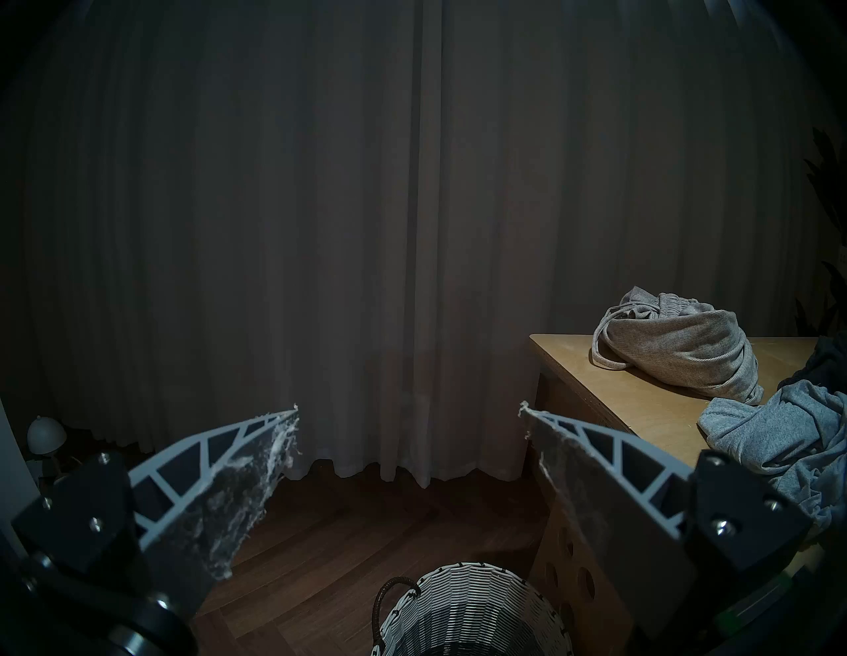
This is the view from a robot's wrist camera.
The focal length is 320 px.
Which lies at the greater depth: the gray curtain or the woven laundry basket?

Farther: the gray curtain

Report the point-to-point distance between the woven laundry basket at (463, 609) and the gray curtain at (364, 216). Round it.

Looks like 1.05 m.

